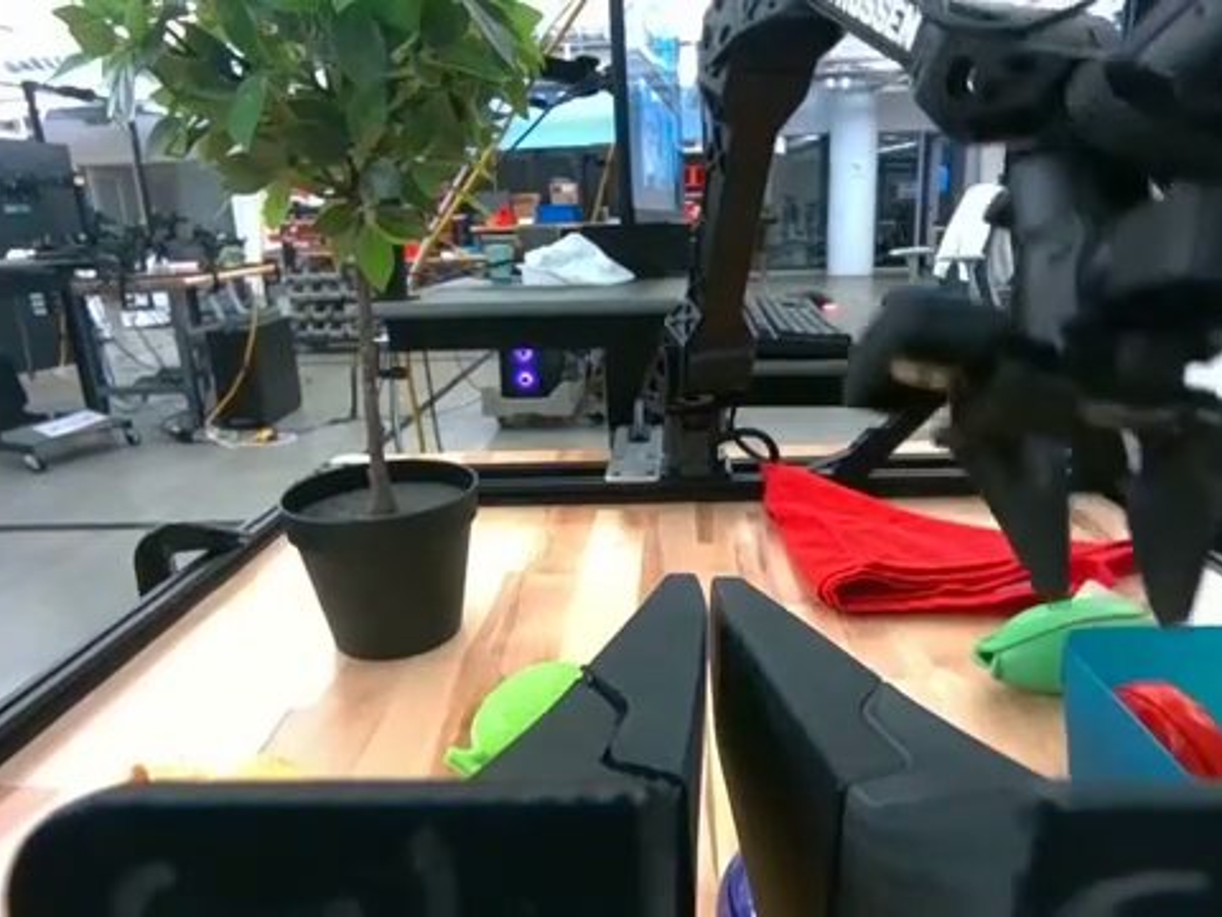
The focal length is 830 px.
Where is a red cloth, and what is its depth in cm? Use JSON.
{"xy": [892, 561], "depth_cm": 56.5}
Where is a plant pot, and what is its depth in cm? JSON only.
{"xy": [383, 561], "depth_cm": 48.7}
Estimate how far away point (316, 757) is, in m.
0.417
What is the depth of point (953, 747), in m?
0.062
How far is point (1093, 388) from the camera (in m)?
0.306
